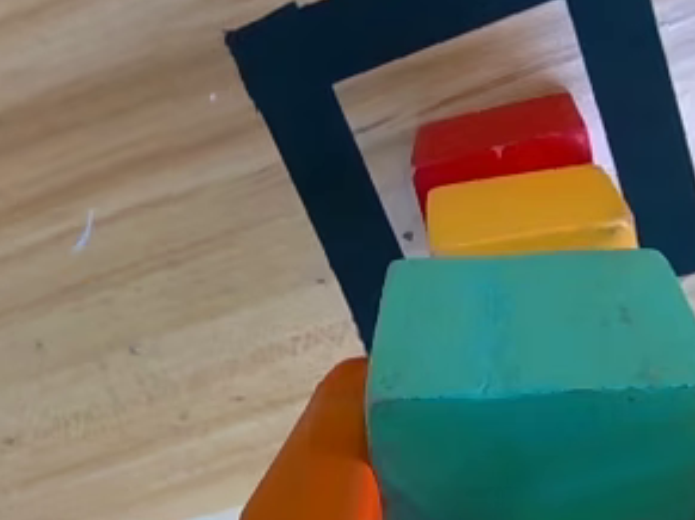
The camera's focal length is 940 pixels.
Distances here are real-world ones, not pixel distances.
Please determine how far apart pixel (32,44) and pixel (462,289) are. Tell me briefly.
Approximately 16.4 cm.
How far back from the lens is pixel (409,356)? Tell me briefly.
11.7 cm.
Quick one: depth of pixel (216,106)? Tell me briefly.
About 25.2 cm from the camera.
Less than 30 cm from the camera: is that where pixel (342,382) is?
yes
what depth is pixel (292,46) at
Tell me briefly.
I'd say 24.4 cm.
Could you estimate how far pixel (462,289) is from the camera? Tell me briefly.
About 13.0 cm from the camera.
